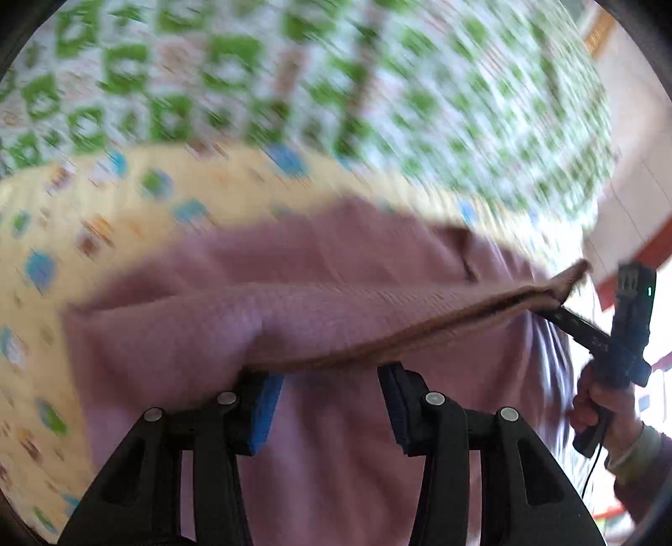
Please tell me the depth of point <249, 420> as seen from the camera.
2.7 inches
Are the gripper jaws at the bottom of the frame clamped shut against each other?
No, they're apart.
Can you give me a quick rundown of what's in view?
A dusty pink garment or cloth is spread on a yellow printed sheet, with a green-and-white patterned fabric behind it. Two black gripper jaws reach in from the bottom. On the right, a hand holds a black device whose tip is at the folded edge of the pink cloth.
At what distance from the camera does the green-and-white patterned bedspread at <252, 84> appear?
5.6 inches
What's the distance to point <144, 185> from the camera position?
5.4 inches
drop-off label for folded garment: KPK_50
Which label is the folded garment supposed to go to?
The folded garment goes to KPK_50.
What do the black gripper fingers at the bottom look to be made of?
Mostly black plastic, with metal screws
